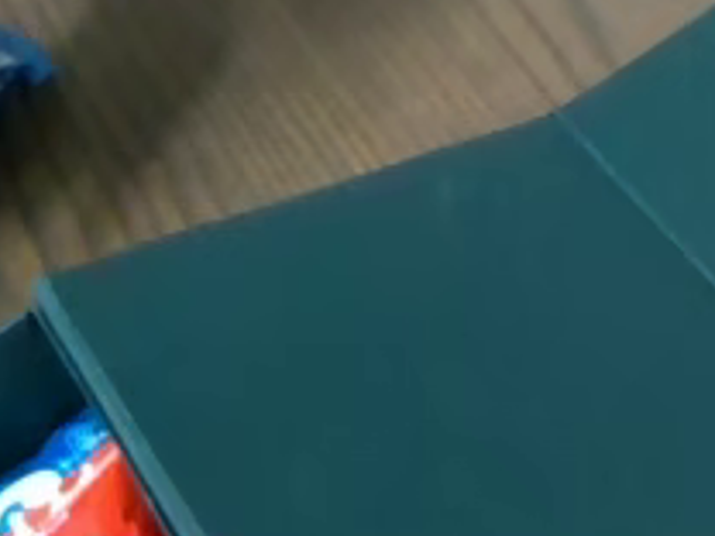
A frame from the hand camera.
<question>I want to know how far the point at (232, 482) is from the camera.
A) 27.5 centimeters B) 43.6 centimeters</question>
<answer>A)</answer>
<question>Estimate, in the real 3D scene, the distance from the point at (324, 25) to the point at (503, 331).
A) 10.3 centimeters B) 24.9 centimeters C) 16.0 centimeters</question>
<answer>C)</answer>
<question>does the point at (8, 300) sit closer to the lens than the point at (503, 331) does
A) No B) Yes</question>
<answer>A)</answer>
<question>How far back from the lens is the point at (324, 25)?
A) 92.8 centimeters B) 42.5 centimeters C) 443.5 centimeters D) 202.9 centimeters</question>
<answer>B)</answer>
